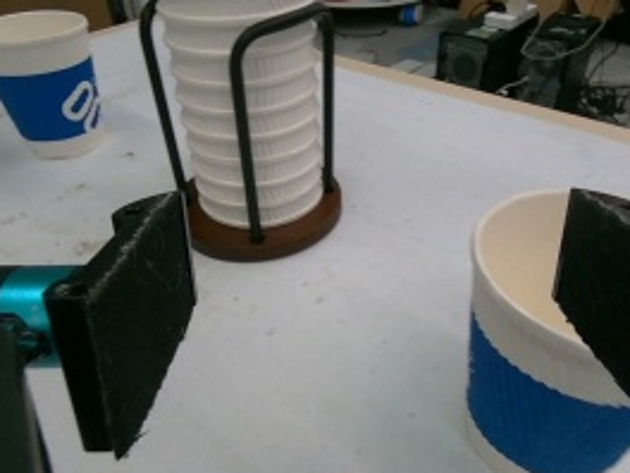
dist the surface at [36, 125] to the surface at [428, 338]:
31.8 cm
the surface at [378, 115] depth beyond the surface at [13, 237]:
12.0 cm
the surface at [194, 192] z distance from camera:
33.4 cm
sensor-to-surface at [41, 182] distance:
38.0 cm
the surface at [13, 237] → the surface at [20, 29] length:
17.4 cm
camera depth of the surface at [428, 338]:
24.9 cm
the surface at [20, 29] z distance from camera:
39.8 cm
